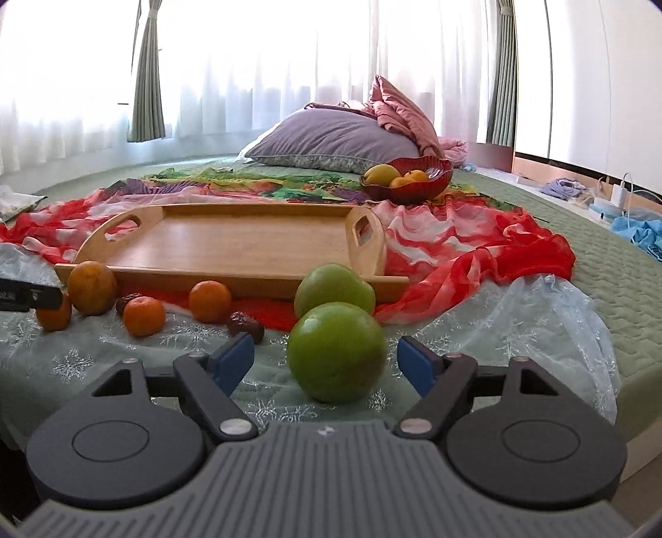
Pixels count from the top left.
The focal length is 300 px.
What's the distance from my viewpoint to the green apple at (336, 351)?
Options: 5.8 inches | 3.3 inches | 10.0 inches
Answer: 5.8 inches
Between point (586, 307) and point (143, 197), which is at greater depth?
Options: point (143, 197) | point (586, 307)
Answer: point (143, 197)
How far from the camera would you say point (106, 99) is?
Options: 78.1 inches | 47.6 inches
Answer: 47.6 inches
